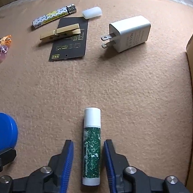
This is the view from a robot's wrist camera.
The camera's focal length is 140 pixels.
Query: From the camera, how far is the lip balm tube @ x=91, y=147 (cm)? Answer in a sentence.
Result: The range from the camera to the lip balm tube @ x=91, y=147 is 11.6 centimetres.
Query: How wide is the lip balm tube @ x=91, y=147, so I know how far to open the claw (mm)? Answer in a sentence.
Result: The real-world width of the lip balm tube @ x=91, y=147 is close to 16 millimetres.
